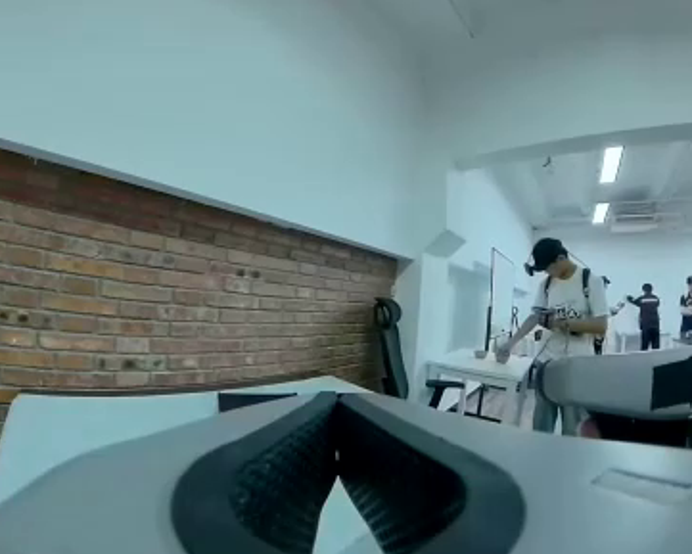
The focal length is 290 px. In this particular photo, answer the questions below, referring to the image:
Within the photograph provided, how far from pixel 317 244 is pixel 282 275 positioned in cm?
25.0

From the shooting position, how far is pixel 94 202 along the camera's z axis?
68.4 cm

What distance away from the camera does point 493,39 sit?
164.9 centimetres

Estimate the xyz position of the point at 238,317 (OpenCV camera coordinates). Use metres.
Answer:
(-0.417, 0.161, 1.083)

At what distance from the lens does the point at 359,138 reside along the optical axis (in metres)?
1.40

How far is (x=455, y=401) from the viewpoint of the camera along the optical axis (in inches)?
101.77

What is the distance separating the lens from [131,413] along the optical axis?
0.64m

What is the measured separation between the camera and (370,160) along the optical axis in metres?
1.48

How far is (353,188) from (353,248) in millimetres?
349

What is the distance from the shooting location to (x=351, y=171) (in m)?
1.36

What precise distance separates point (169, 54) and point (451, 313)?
2.42 meters

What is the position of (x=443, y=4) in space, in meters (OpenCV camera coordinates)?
(0.727, -1.907, 1.505)

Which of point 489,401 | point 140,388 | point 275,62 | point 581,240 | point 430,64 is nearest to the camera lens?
point 140,388

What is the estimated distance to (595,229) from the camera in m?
4.69

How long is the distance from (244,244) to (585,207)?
6.20 m

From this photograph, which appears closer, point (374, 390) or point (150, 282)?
point (150, 282)

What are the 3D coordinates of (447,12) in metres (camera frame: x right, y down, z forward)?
(0.771, -1.899, 1.567)

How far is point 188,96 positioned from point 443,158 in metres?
1.57

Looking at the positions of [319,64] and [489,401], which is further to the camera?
[489,401]

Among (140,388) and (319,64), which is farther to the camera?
(319,64)

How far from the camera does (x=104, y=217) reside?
71.0 centimetres

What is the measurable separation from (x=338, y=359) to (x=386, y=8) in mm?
2403

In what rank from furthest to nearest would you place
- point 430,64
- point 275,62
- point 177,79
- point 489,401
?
point 489,401, point 430,64, point 275,62, point 177,79
